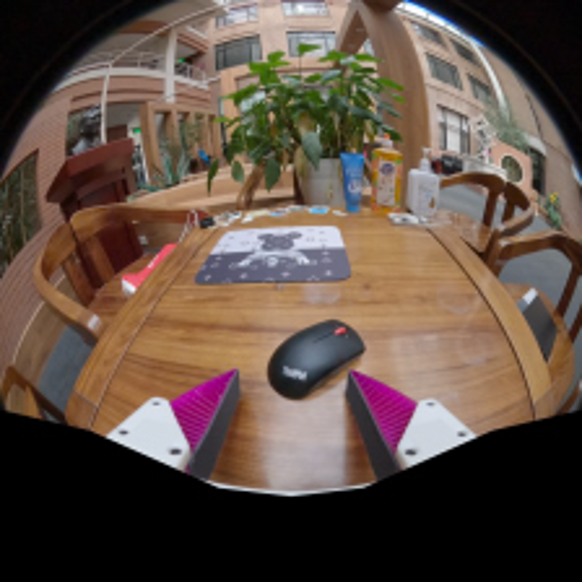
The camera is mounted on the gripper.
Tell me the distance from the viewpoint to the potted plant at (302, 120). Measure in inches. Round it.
roughly 29 in
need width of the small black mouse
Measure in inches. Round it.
roughly 2 in
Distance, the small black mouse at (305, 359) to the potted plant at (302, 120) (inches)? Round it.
roughly 37 in
